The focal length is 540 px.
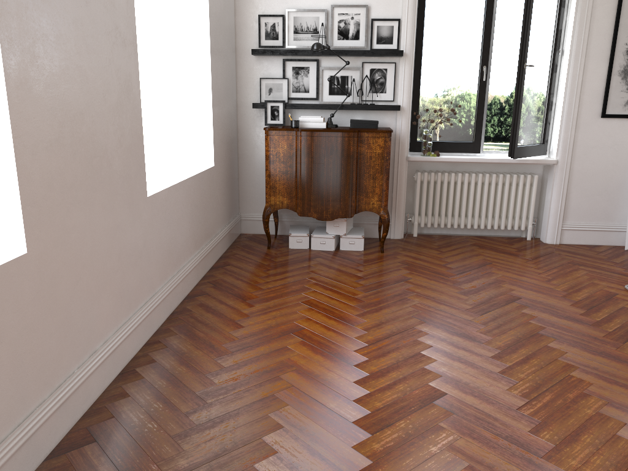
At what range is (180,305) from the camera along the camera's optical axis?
158 inches

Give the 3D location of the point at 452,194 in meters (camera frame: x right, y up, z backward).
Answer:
(1.52, 0.58, -5.97)

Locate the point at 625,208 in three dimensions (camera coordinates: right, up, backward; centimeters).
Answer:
(330, 41, -575)

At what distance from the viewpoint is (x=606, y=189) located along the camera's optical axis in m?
5.72

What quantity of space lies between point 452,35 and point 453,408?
4.32 m

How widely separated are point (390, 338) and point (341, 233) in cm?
211

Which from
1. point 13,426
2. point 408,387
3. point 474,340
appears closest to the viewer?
point 13,426

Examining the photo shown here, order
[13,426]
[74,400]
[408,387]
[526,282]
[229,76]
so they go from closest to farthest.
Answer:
[13,426]
[74,400]
[408,387]
[526,282]
[229,76]

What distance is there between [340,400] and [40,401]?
137cm

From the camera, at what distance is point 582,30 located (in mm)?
5313

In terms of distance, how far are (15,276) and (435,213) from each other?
471 cm

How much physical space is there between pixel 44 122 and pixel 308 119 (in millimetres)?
3339

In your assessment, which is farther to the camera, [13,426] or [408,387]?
[408,387]

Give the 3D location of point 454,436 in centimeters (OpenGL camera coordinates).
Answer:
(64, -86, -248)

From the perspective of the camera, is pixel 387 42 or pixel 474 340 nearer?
pixel 474 340

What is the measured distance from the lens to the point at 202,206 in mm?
4590

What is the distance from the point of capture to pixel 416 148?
6.00 meters

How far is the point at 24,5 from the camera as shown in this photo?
2071mm

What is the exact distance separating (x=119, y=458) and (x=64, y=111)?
151 cm

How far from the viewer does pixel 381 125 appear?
5.72 m

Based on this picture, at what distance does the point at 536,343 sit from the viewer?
3458 millimetres

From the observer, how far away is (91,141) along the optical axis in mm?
2632

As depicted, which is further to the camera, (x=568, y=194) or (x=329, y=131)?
(x=568, y=194)
